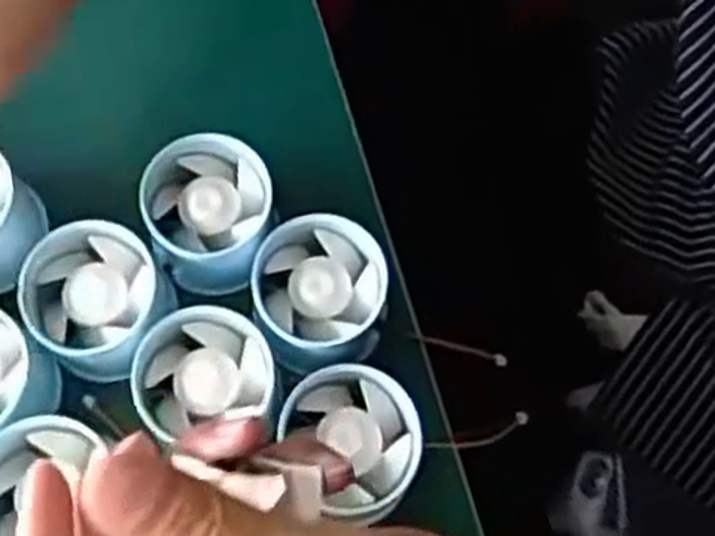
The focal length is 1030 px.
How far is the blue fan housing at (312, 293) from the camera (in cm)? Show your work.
Endpoints: (308, 213), (308, 373)
Actual size ≈ 6.3 cm
Apparent size = 373 − 213 = 160 px
Distance = focal length × actual size ÷ apparent size = 1030 × 6.3 ÷ 160 = 40.6 cm
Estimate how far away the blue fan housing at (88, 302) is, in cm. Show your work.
Endpoints: (139, 237), (56, 360)
Actual size ≈ 5.9 cm
Apparent size = √((139 − 56)² + (360 − 237)²) = 148 px
Distance = focal length × actual size ÷ apparent size = 1030 × 5.9 ÷ 148 = 41.1 cm
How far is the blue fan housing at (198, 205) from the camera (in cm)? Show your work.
Endpoints: (208, 133), (208, 297)
Actual size ≈ 6.7 cm
Apparent size = 297 − 133 = 164 px
Distance = focal length × actual size ÷ apparent size = 1030 × 6.7 ÷ 164 = 42.1 cm
